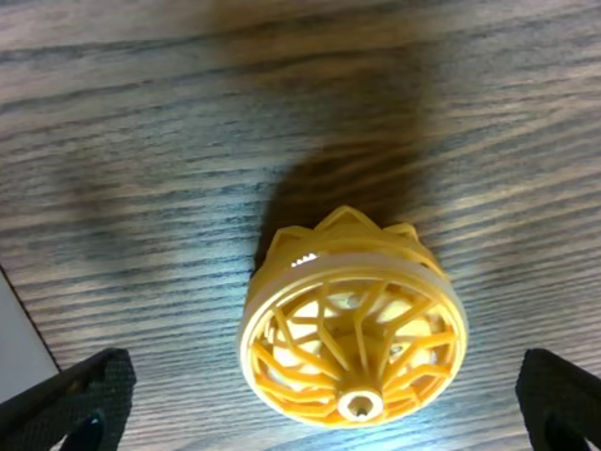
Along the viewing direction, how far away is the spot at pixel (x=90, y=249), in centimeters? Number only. 10.5
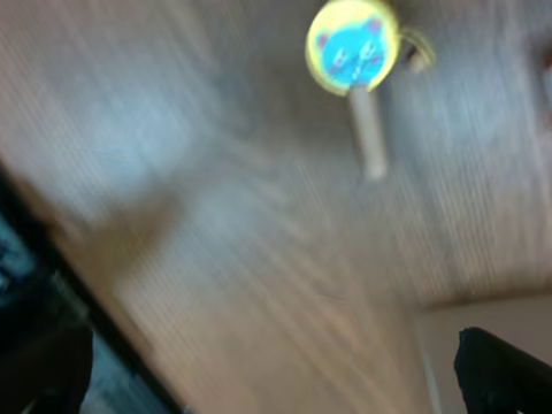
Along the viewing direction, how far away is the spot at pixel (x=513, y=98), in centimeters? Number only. 21.4
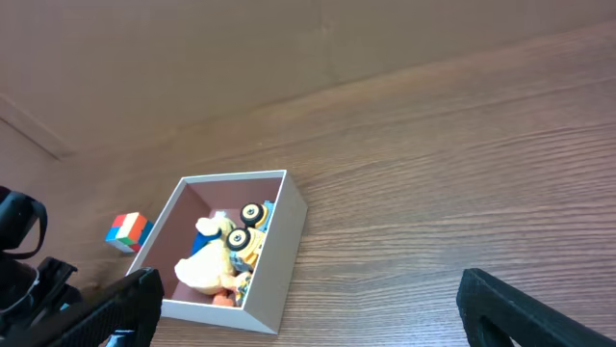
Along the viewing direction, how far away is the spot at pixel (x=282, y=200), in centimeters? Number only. 41.2
